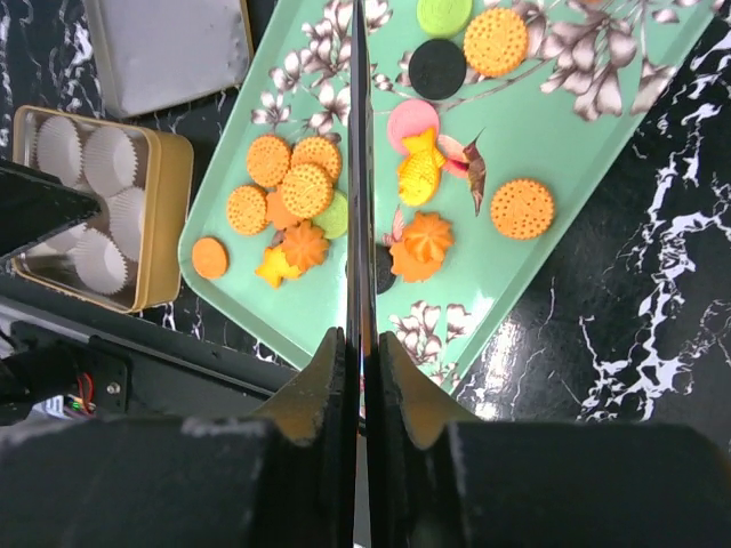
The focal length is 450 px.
Input: Treated as a south-up map, would the pink cookie at x=415, y=114 lie to the north of the green cookie at x=442, y=22?
Output: yes
Input: Stitching this image onto the right end of a panorama, would the tray at x=544, y=131 sit nearer the stitch line than the far edge?
Output: no
Input: When adding a border on one side to centre the tray at x=544, y=131, which side gets the border, left or right?
Output: right
